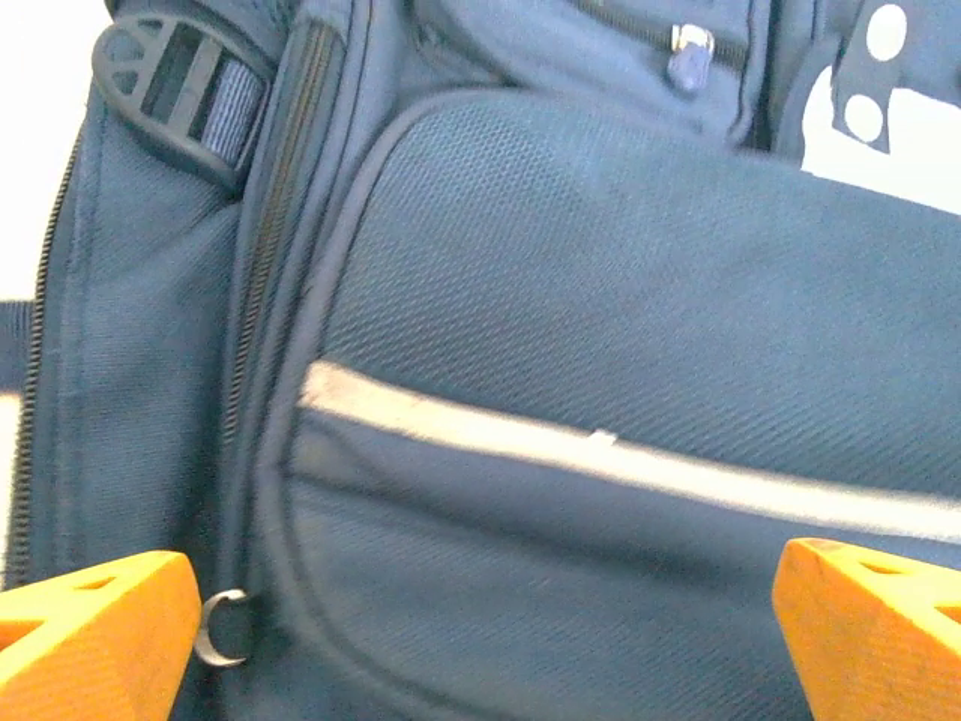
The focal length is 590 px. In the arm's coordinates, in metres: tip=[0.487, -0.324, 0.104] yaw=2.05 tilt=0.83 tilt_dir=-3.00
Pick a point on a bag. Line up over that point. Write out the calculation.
Bag: pixel (475, 323)
Where the gripper would land: (439, 565)
Error right in the picture: about 0.002 m
Error up in the picture: about 0.046 m
Picture right, in the arm's axes = (cos(yaw), sin(yaw)) = (cos(2.05), sin(2.05)) = (-0.461, 0.887)
Picture up, in the arm's axes = (-sin(yaw), cos(yaw)) = (-0.887, -0.461)
Move = error right * picture right + error up * picture up = 0.002 * (-0.461, 0.887) + 0.046 * (-0.887, -0.461) = (-0.042, -0.019) m
Target = tip + move = (0.487, -0.324) + (-0.042, -0.019) = (0.445, -0.343) m
Distance to move = sqrt((-0.042)^2 + (-0.019)^2) = 0.046 m
Lined up before moving (within 0.02 m)? 0.046 >= 0.02, so no
